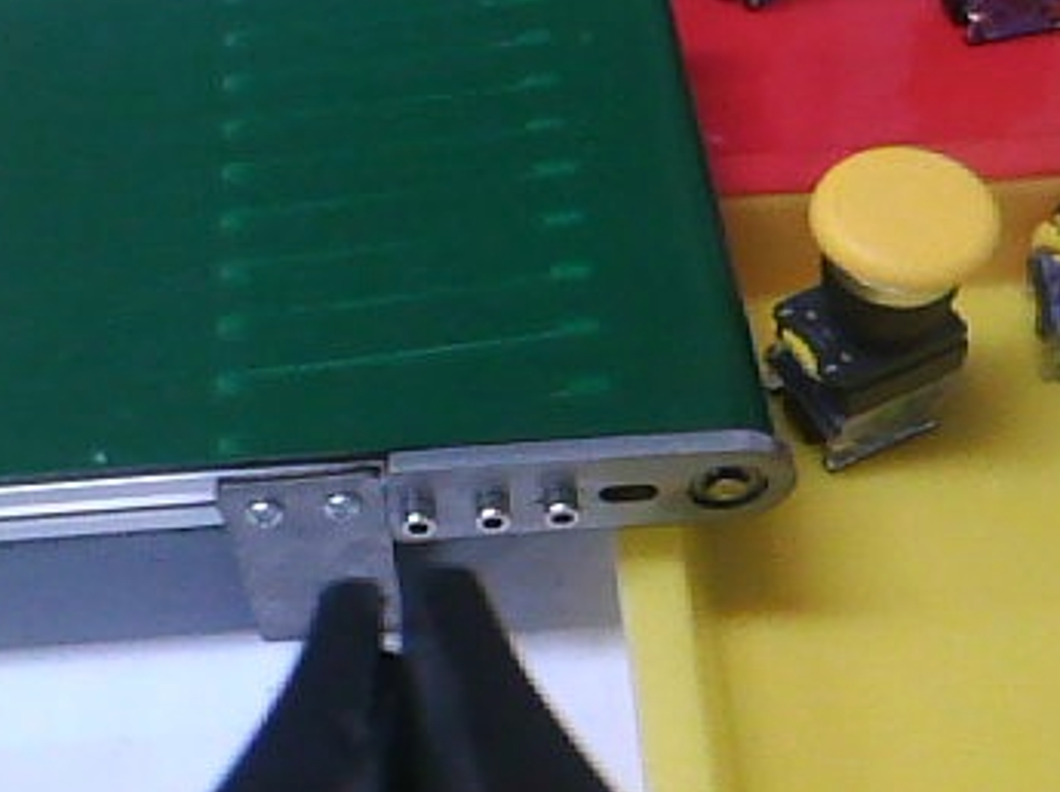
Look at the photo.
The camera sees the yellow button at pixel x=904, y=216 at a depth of 31.5 cm.
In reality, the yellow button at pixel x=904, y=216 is 3.6 cm wide.
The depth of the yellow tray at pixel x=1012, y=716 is 32.6 cm.
